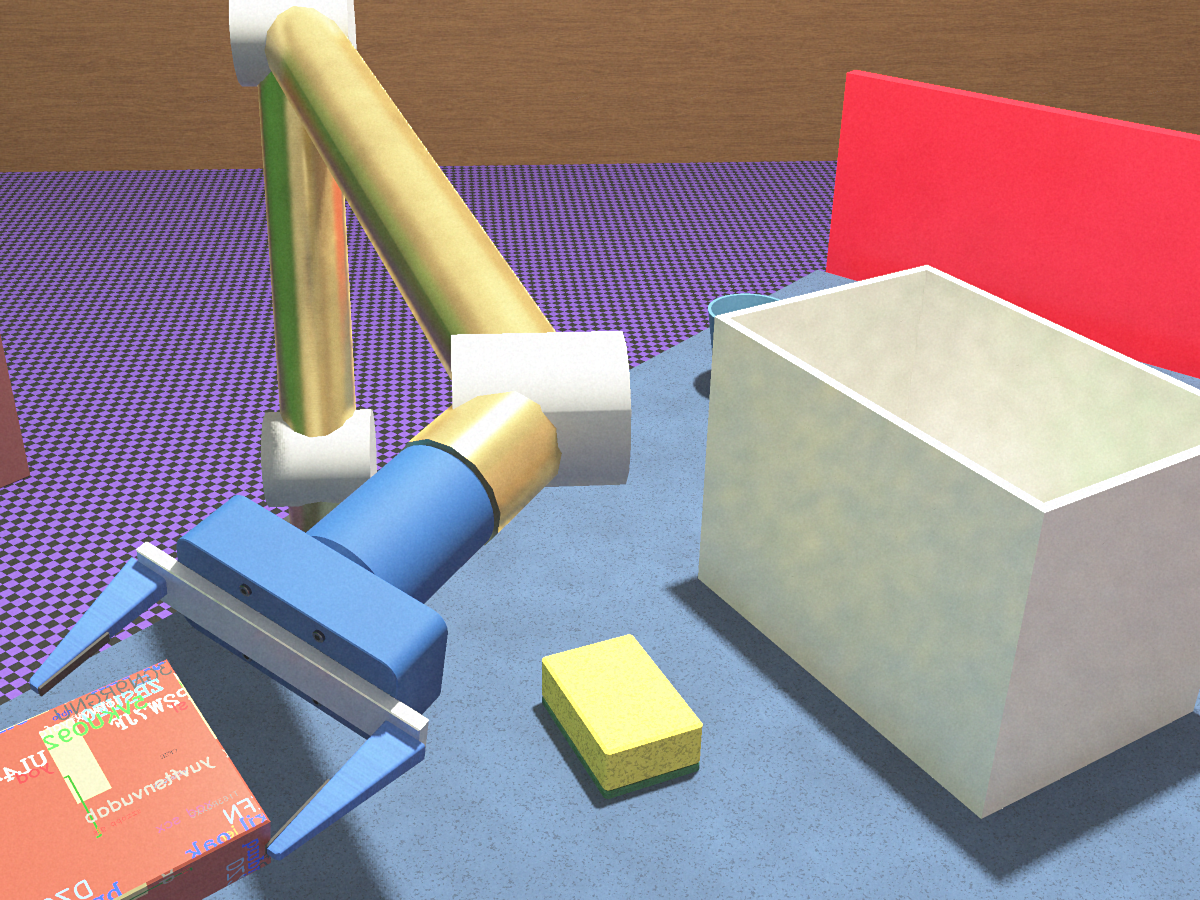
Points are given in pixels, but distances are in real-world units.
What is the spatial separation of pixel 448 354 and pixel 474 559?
0.454 m

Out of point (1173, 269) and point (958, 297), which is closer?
point (958, 297)

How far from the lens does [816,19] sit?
4.065 metres

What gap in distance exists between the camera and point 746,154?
4244 millimetres

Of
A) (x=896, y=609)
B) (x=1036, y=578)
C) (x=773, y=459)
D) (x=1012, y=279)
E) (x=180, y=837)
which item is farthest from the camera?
(x=1012, y=279)

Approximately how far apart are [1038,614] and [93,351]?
2.594 m

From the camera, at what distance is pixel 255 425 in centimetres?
268.7

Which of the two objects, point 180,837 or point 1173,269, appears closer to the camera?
point 180,837

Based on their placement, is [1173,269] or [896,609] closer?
[896,609]

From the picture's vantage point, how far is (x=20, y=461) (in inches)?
97.26

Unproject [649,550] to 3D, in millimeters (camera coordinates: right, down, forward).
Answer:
(39, 80, 1092)

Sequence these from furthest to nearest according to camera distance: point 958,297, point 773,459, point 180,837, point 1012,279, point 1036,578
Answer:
1. point 1012,279
2. point 958,297
3. point 773,459
4. point 1036,578
5. point 180,837

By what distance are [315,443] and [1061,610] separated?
0.515m

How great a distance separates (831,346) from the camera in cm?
101.8

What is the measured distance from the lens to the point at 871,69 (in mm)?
4155

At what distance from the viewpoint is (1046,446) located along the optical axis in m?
0.977

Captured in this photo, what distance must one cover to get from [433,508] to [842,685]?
476mm

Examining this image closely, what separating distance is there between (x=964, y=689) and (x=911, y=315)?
337mm

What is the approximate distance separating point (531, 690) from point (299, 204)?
368mm

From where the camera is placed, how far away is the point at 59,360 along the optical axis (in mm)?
2926

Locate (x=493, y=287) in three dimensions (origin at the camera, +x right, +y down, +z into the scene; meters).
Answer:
(-0.051, -0.077, 0.649)

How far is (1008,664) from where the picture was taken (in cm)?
78.4

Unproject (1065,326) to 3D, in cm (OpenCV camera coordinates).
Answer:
(51.2, -13.6, 150.5)
